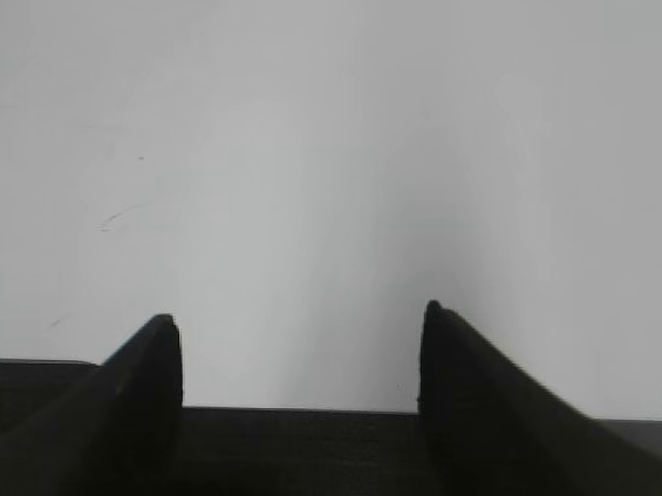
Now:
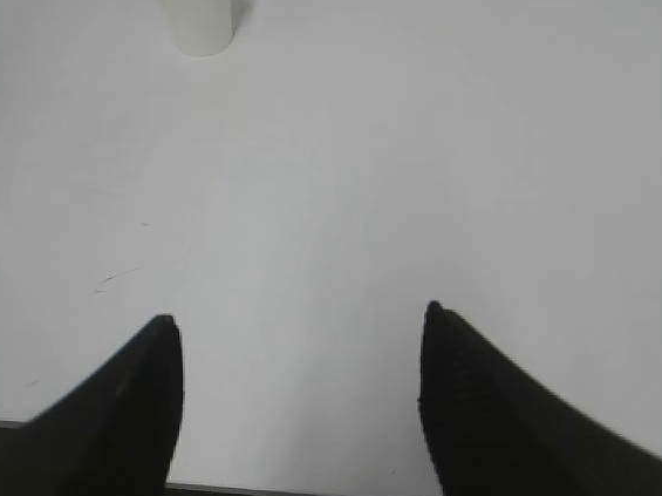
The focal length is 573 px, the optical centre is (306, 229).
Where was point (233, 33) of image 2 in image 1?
out of view
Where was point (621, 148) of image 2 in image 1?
[629, 48]
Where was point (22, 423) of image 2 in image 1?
[54, 360]
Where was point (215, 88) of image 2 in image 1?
[200, 0]
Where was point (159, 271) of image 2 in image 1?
[164, 207]
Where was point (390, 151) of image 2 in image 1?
[389, 65]
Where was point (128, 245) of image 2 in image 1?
[130, 182]
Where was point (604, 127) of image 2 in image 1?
[612, 24]
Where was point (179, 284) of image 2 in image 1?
[185, 220]
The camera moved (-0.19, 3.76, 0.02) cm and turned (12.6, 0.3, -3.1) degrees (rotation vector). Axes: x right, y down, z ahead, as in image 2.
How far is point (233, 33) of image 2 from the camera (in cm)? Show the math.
Match in image 1: out of view, so can't triangulate
Estimated depth ≈ 52.3 cm
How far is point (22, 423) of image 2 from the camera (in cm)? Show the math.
Match in image 1: (54, 360)
Lens distortion: small
With the camera's turn undone = (54, 360) rotated by (-12.6, -0.3, 3.1) degrees = (20, 487)
Shift in y = 487 − 423 = 64 px
Pixels from centre = 487 − 229 = 258 px
Depth = (focal length × move down − pixels from centre × move ahead) / shift = (573 × 3.76 − 258 × 0.02) / 64 = (2154.48 − 5.16) / 64 = 2149.32 / 64 = 33.6 cm
